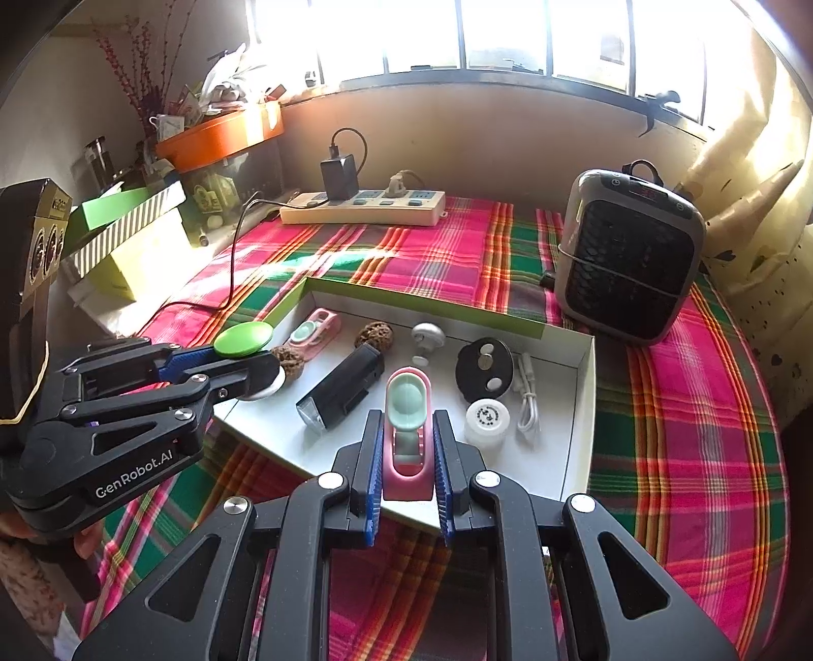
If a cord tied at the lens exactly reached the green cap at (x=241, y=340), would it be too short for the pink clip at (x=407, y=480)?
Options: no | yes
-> no
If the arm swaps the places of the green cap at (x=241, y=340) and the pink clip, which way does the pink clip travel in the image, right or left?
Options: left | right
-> left
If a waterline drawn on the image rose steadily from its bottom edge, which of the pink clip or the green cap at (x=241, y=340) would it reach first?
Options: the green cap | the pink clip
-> the pink clip
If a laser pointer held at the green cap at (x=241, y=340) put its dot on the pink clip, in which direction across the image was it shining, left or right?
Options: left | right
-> right
